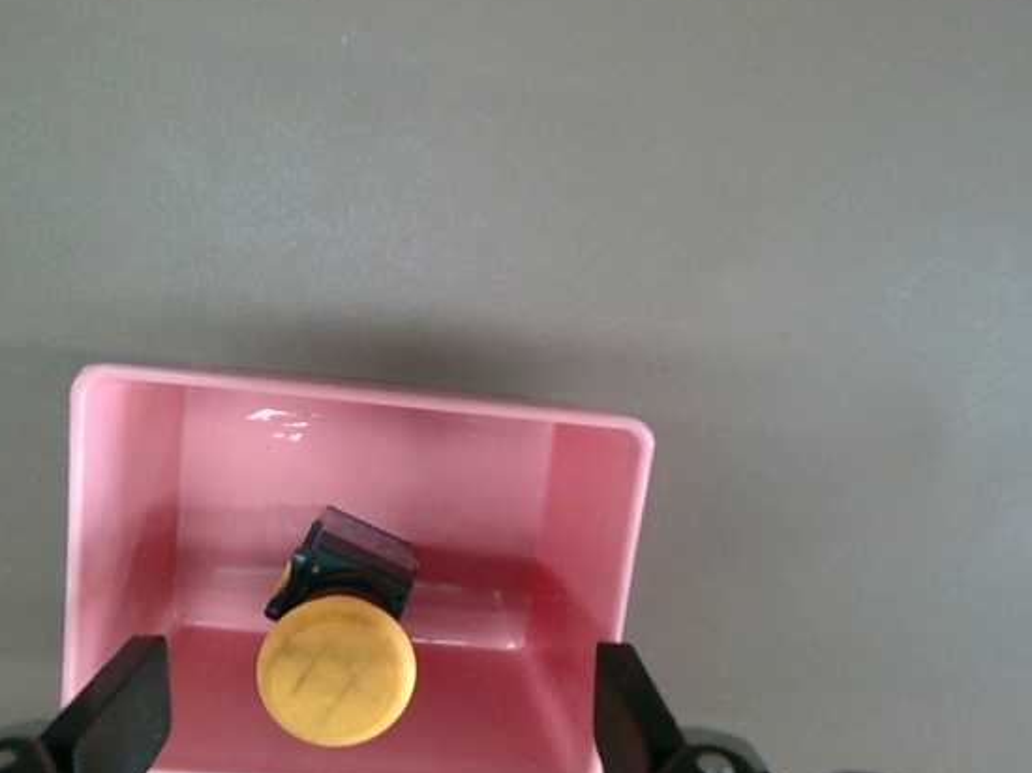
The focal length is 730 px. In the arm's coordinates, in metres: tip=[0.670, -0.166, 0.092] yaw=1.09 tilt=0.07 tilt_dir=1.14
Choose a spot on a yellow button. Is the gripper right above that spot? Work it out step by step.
Yellow button: pixel (338, 659)
Spot straight below the gripper: (387, 628)
Error right in the picture ≈ -0.012 m
Error up in the picture ≈ -0.006 m
Picture right, in the arm's axes = (cos(yaw), sin(yaw)) = (cos(1.09), sin(1.09)) = (0.462, 0.887)
Picture up, in the arm's axes = (-sin(yaw), cos(yaw)) = (-0.887, 0.462)
Move = error right · picture right + error up · picture up = -0.012 · (0.462, 0.887) + (-0.006) · (-0.887, 0.462) = (0.000, -0.013) m
Target = tip + move = (0.670, -0.166) + (0.000, -0.013) = (0.670, -0.179) m
Distance to move = √(0.000² + (-0.013)²) = 0.013 m
Lined up (within 0.02 m)? 0.013 < 0.02, so yes
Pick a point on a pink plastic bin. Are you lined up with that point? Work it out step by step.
Pink plastic bin: pixel (203, 475)
Spot straight below the gripper: (387, 628)
Error right in the picture ≈ -0.063 m
Error up in the picture ≈ 0.023 m
Picture right, in the arm's axes = (cos(yaw), sin(yaw)) = (cos(1.09), sin(1.09)) = (0.462, 0.887)
Picture up, in the arm's axes = (-sin(yaw), cos(yaw)) = (-0.887, 0.462)
Move = error right · picture right + error up · picture up = -0.063 · (0.462, 0.887) + 0.023 · (-0.887, 0.462) = (-0.050, -0.045) m
Target = tip + move = (0.670, -0.166) + (-0.050, -0.045) = (0.620, -0.211) m
Distance to move = √((-0.050)² + (-0.045)²) = 0.067 m
Lined up (within 0.02 m)? 0.067 ≥ 0.02, so no
